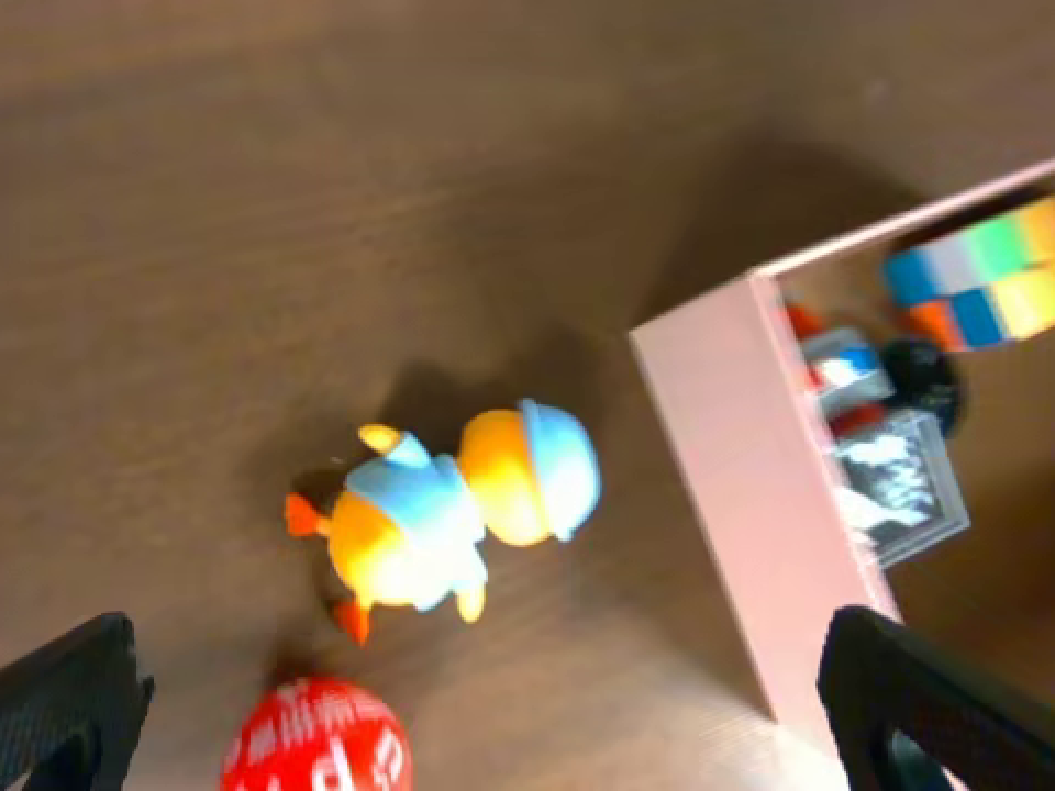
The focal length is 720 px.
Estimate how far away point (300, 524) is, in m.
0.274
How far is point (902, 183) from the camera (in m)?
0.344
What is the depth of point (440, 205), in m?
0.306
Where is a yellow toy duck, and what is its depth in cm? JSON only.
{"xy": [416, 504], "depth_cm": 25.2}
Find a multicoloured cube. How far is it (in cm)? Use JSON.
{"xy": [998, 282], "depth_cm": 28.7}
